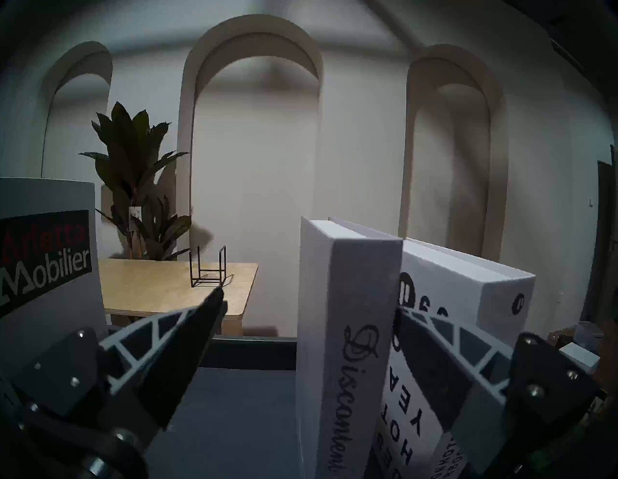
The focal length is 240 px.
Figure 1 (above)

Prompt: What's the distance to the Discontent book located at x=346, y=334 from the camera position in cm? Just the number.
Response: 9.7

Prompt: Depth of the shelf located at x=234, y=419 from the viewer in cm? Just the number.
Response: 25.6

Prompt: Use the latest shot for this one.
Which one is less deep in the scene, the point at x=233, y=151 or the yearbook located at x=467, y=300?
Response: yearbook located at x=467, y=300

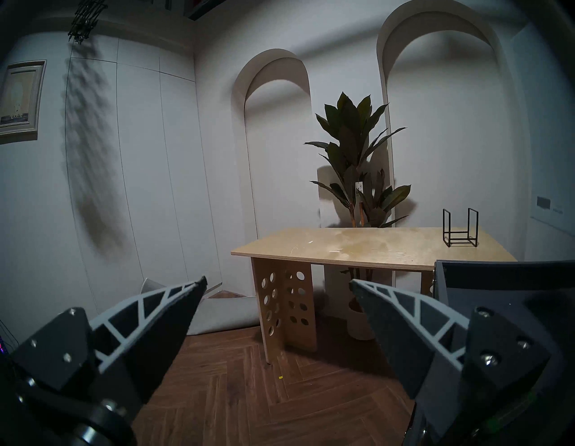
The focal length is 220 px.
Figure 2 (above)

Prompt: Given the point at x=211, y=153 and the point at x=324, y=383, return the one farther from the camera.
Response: point at x=211, y=153

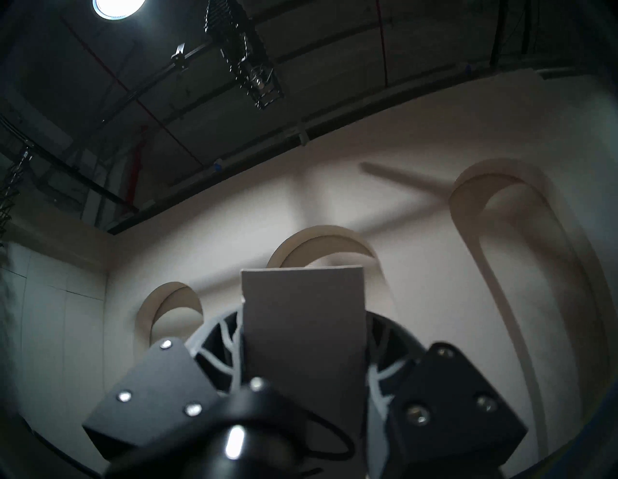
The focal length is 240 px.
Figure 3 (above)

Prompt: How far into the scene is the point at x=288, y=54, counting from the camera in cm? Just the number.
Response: 297.4

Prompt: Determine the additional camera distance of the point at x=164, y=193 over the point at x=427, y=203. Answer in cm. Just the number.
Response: 93.7

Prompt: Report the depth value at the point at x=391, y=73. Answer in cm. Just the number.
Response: 334.4

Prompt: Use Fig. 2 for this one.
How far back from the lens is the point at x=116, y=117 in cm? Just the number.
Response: 144.0

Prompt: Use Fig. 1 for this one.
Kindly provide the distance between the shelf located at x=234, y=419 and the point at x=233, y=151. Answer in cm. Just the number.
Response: 145.8

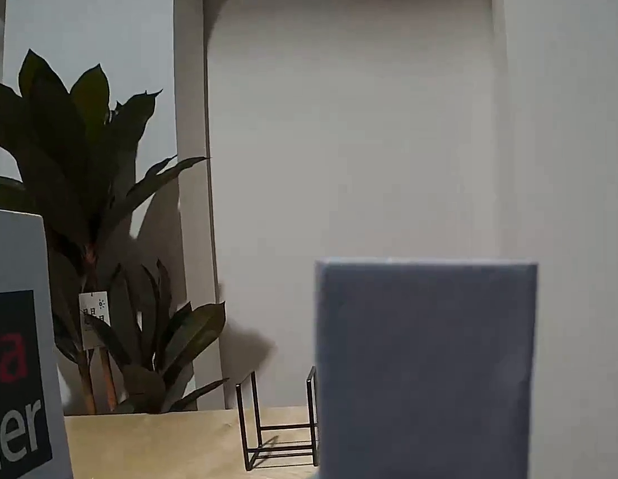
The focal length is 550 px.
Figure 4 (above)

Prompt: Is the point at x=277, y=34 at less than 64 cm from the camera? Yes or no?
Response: no

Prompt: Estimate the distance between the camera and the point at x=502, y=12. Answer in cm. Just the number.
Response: 130.5

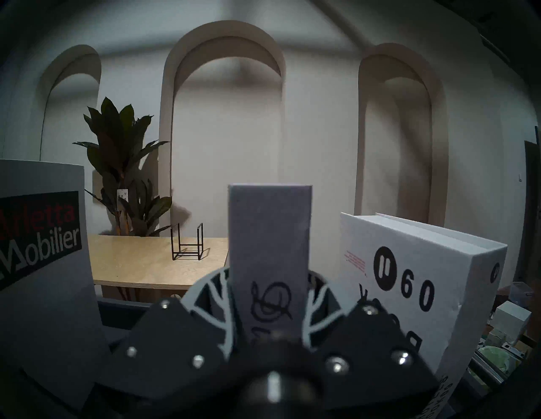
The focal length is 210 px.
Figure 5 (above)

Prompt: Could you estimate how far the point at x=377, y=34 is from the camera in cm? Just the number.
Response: 124.9

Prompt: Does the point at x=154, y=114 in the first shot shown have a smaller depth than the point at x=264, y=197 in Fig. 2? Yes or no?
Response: yes

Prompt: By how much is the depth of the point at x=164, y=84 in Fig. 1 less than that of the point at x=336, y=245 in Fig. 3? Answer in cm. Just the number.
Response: 57.2

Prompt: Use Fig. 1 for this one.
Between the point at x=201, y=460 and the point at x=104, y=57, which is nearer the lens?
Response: point at x=201, y=460

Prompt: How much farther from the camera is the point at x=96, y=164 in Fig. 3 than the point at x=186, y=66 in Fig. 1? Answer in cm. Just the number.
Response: 228.1

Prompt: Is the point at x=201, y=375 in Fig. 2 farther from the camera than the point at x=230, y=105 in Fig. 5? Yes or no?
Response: no

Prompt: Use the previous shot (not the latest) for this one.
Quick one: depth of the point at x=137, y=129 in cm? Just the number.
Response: 125.5

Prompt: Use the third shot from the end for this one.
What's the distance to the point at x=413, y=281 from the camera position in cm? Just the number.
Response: 129.7

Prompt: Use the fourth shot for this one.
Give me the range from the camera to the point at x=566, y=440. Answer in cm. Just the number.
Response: 118.4

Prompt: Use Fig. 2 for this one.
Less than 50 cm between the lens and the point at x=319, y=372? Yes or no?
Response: no

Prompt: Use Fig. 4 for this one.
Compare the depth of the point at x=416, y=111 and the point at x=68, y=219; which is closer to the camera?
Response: point at x=68, y=219

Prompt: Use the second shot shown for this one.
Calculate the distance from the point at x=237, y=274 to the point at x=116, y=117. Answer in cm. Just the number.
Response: 175.0

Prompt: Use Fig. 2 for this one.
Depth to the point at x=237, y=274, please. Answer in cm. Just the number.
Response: 227.2

